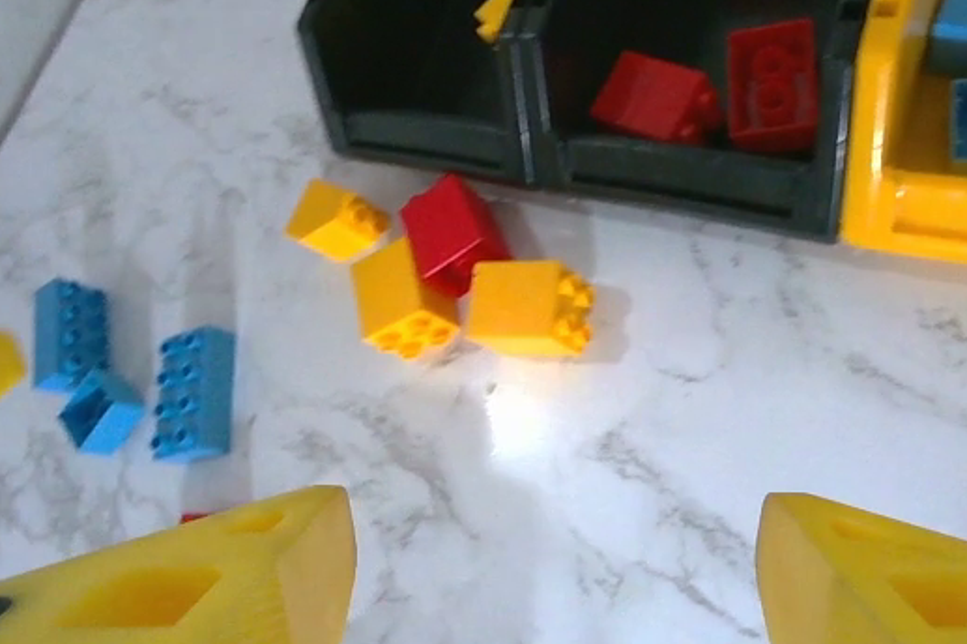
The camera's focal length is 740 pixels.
[request] If the gripper wants to line up with the yellow lego at (528, 307), which way should it move laterally?
[reply] left
[request] Assess: does a 130 mm forward motion of the gripper leave the fingertips short of the yellow lego at (528, 307)? Write 1 for yes and 0 for no.
[reply] 1
